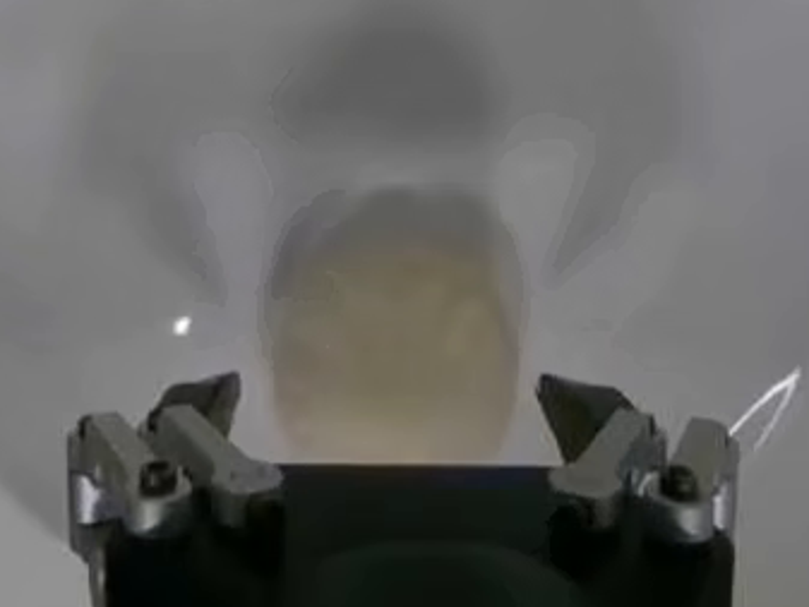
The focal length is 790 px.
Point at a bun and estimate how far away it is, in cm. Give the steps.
Pixel: (390, 337)
Endpoints: (262, 323), (522, 323)
Apparent span = 522 − 262 = 260 px
Physical span ≈ 8.8 cm
Distance from the camera = focal length × physical span / apparent span = 790 × 8.8 / 260 = 26.7 cm
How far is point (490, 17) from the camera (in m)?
0.259
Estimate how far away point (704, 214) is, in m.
0.271
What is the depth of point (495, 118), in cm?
26.3
